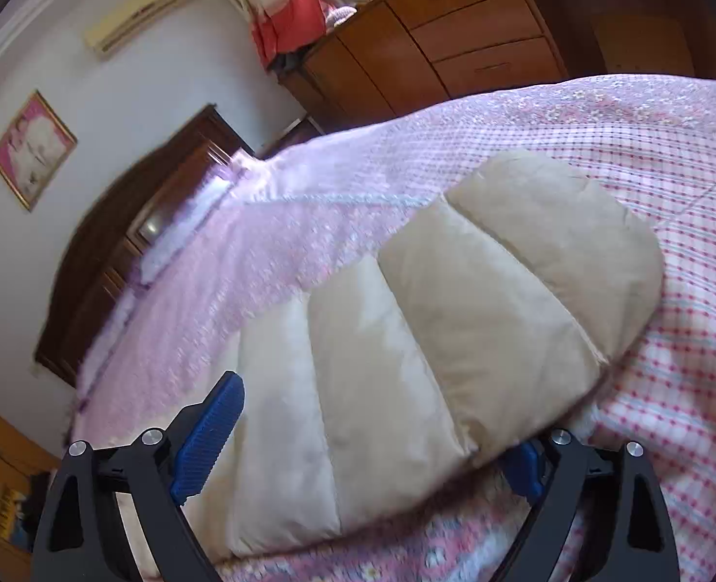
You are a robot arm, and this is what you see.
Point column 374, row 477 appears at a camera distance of 8 cm.
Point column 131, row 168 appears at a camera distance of 131 cm.
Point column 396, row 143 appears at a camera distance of 26 cm.
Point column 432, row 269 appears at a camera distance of 12 cm.
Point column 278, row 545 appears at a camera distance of 8 cm.
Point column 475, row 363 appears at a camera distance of 8 cm.
